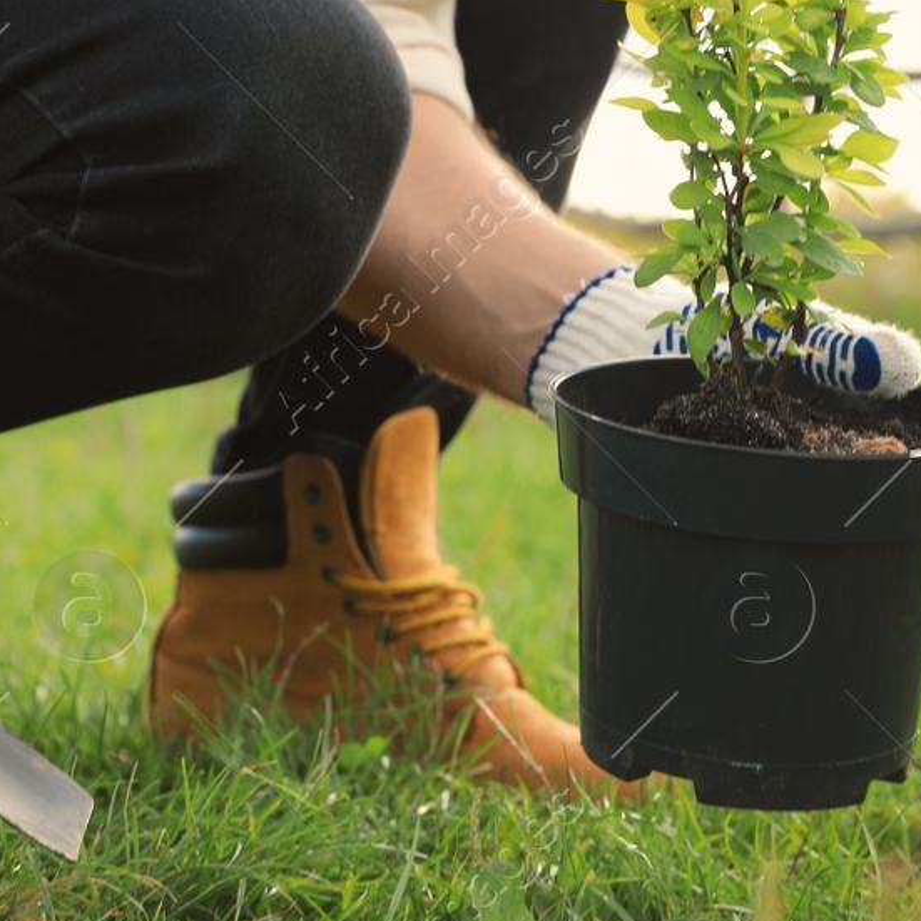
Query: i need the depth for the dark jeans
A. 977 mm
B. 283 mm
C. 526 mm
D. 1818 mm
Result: A
